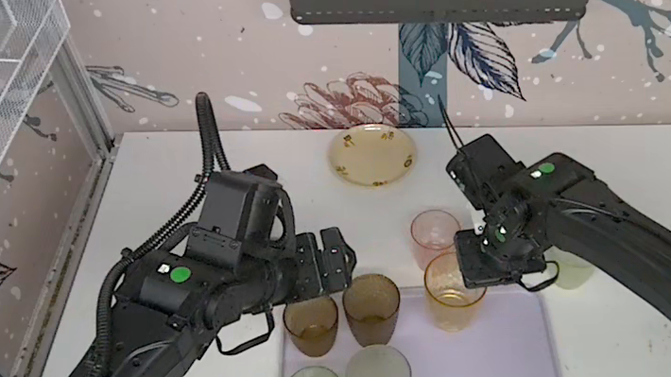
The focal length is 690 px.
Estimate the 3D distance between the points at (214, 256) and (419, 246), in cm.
44.3
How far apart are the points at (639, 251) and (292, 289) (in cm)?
33.1
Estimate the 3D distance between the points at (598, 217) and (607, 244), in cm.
2.7
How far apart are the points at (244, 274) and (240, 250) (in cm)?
3.8
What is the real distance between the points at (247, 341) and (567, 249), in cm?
30.7
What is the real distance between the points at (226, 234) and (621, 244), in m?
0.337
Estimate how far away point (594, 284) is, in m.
1.020
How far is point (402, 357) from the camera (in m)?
0.832
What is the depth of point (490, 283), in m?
0.819
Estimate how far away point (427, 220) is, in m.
1.017
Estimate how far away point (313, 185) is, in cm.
115.9
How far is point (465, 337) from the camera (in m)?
0.963
